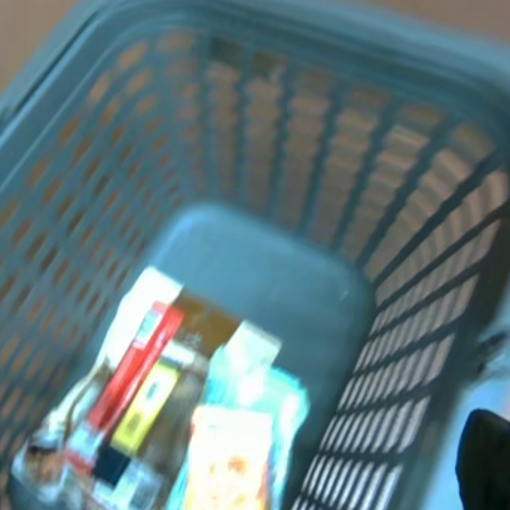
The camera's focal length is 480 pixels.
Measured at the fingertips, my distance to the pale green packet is 26 cm.
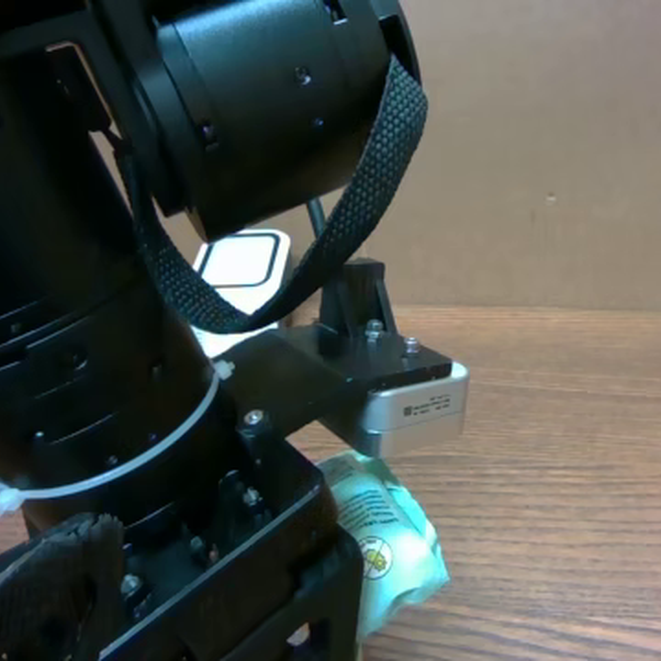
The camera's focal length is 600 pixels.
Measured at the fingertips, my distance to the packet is 11 cm.
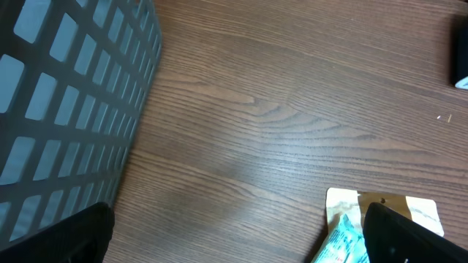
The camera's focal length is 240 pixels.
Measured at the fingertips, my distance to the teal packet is 27 cm.
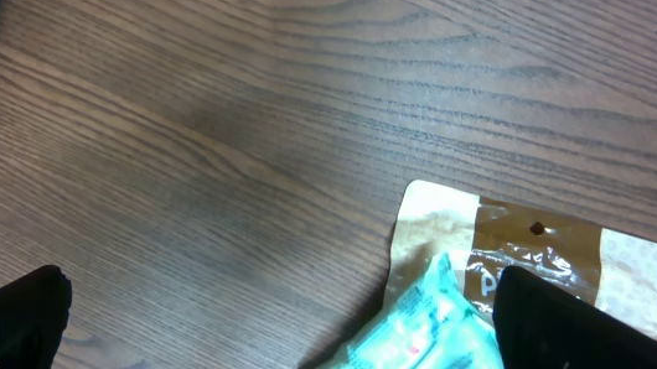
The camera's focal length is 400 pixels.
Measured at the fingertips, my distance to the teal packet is 18 cm.
